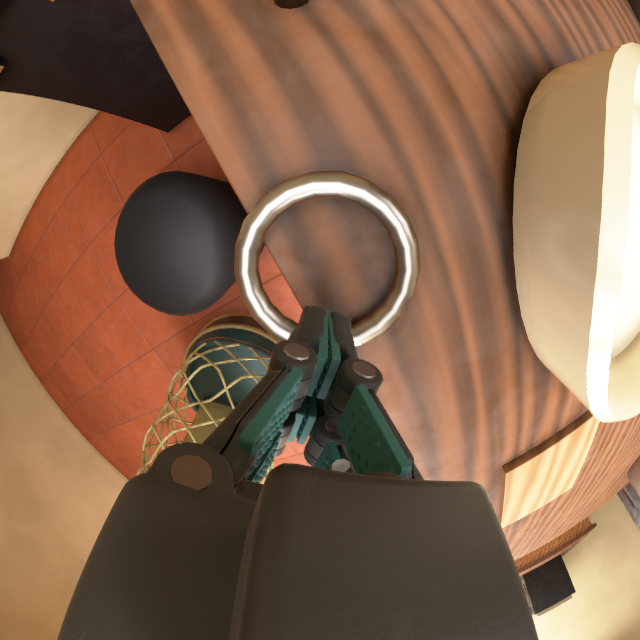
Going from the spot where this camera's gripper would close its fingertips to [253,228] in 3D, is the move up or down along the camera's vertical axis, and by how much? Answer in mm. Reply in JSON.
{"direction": "up", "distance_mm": 75}

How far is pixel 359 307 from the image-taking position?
0.593 ft

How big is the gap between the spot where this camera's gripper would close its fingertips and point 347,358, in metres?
0.035

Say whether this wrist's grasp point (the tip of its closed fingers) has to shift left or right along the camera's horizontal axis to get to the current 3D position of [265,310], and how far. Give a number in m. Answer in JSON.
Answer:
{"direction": "left", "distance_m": 0.030}

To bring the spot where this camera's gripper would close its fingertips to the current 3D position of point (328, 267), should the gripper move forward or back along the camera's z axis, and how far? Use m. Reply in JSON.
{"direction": "forward", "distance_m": 0.036}

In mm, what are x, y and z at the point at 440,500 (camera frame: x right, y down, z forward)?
(15, 22, 26)

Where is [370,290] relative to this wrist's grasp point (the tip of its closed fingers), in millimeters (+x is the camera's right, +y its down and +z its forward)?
(37, -42, 42)

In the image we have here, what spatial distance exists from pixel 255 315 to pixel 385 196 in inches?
4.14

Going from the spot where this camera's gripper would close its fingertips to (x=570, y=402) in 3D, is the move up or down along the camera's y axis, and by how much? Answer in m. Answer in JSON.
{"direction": "down", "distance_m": 0.079}

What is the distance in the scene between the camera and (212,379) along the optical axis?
1.080 meters

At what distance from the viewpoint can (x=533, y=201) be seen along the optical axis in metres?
0.110

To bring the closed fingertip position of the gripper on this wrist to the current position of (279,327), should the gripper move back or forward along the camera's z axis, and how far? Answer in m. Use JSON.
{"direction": "forward", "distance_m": 0.036}

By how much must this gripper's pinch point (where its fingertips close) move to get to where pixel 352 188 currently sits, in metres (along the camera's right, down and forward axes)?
(0.021, -0.094, 0.002)

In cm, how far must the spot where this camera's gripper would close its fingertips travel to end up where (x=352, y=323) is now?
6.1

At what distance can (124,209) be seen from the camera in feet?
1.860

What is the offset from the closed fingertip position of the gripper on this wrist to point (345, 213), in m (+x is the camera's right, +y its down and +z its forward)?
(0.019, -0.087, 0.022)

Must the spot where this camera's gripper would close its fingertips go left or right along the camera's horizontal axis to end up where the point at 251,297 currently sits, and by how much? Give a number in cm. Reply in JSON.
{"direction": "left", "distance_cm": 3.8}

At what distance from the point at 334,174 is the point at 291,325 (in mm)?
95

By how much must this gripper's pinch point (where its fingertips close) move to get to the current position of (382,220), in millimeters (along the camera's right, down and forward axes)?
(39, -80, 12)

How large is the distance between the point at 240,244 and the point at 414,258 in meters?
0.102
